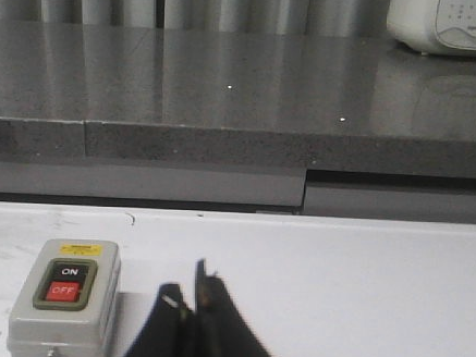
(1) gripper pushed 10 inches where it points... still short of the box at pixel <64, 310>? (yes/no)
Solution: No.
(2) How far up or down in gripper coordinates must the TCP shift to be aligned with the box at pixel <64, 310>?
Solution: 4.7 inches down.
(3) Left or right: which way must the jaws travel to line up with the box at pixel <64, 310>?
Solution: left
